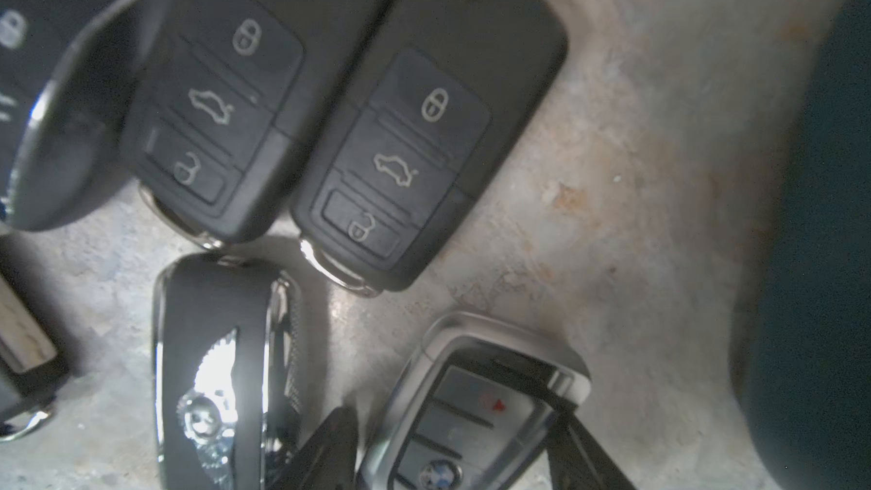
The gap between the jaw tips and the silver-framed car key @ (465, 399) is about 0.016 m.
